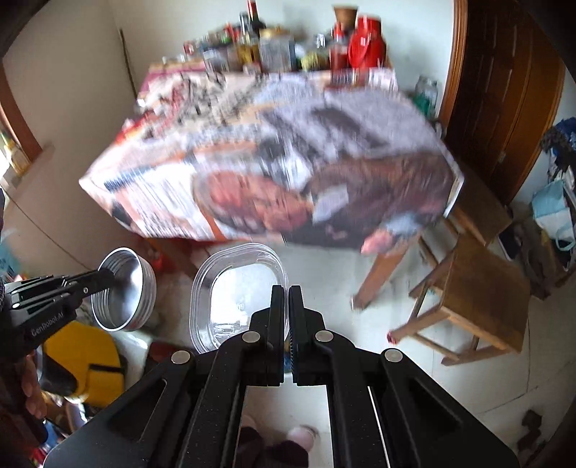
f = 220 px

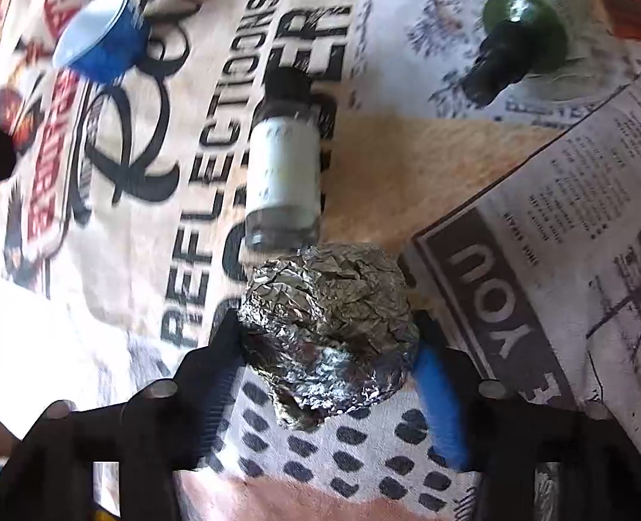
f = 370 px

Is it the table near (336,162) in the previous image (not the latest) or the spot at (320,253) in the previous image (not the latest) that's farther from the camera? The spot at (320,253) in the previous image (not the latest).
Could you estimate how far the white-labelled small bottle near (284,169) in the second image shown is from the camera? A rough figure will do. 121 mm.
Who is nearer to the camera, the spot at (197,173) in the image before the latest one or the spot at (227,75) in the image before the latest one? The spot at (197,173) in the image before the latest one.
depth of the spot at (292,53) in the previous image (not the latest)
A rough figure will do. 493 mm.
